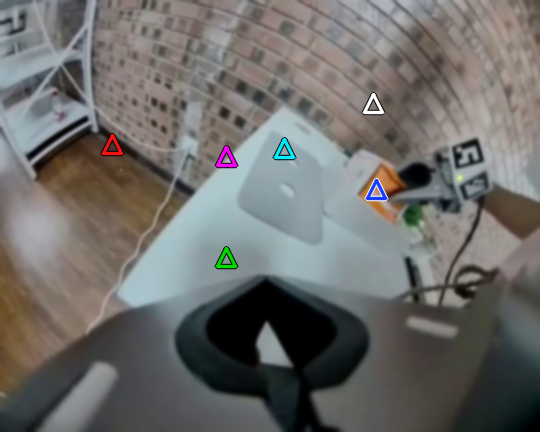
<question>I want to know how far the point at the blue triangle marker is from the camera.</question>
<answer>Around 23.3 cm.</answer>
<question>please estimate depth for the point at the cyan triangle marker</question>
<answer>Around 28.3 cm.</answer>
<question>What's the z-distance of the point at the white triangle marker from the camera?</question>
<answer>Around 38.3 cm.</answer>
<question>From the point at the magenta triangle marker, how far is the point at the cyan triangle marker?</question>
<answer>Around 44.9 cm.</answer>
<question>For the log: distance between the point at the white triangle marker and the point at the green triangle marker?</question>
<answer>Around 58.2 cm.</answer>
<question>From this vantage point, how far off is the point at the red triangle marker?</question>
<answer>Around 74.3 cm.</answer>
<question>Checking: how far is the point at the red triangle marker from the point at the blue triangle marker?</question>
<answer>Around 144.8 cm.</answer>
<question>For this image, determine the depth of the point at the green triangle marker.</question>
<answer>Around 13.4 cm.</answer>
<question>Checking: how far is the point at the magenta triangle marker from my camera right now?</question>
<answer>Around 65.2 cm.</answer>
